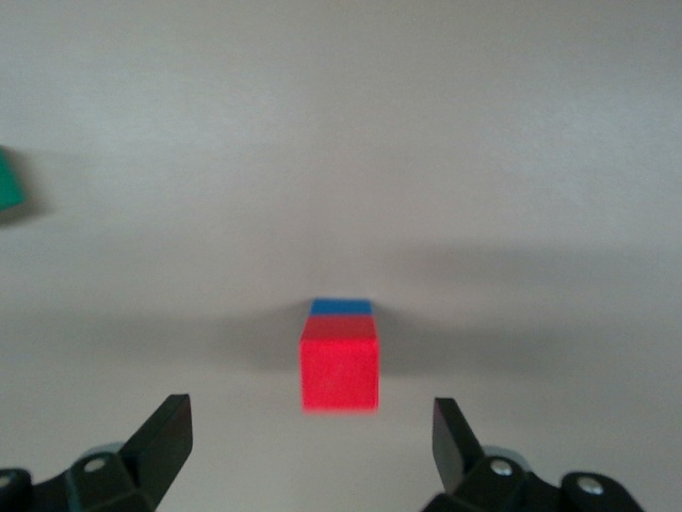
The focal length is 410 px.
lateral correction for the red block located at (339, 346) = right by 0.009 metres
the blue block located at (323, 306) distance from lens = 0.328 metres
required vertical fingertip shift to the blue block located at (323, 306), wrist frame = up by 0.002 metres
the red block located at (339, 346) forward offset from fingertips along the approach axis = 0.091 metres
